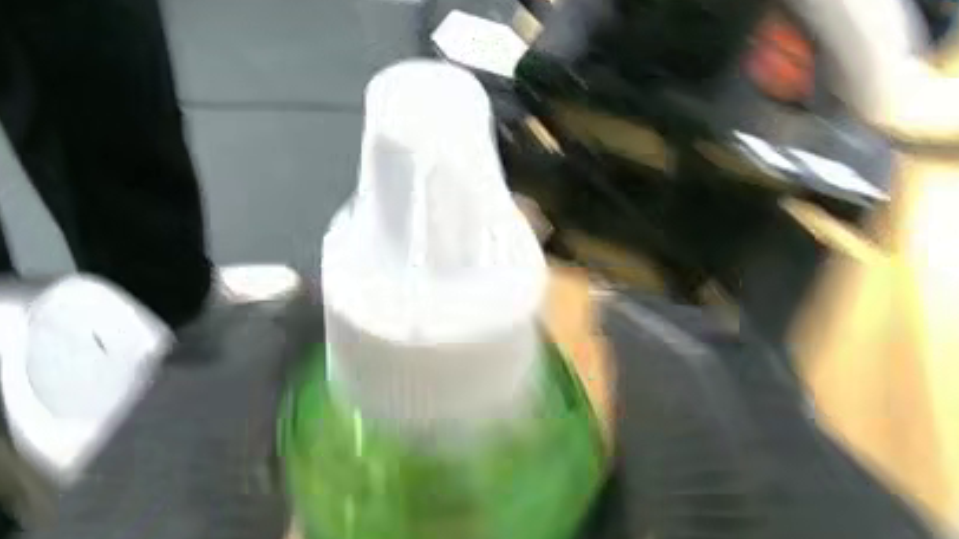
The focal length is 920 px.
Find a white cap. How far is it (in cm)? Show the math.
Position in the image: (433, 275)
Edges: (324, 251), (539, 251)
Size in the image = 539 - 324 = 215 px
Physical size ≈ 1.9 cm
Depth = focal length × physical size / size in the image = 920 × 1.9 / 215 = 8.1 cm
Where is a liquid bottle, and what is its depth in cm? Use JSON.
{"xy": [442, 443], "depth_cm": 8.8}
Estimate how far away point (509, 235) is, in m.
0.08
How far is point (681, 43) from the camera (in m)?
0.14
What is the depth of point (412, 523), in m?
0.09
